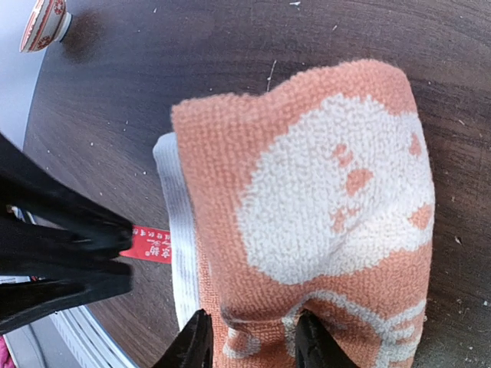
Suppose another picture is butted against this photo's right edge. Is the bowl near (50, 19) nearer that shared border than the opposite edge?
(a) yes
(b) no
(b)
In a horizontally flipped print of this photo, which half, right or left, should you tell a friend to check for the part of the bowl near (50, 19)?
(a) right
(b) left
(a)
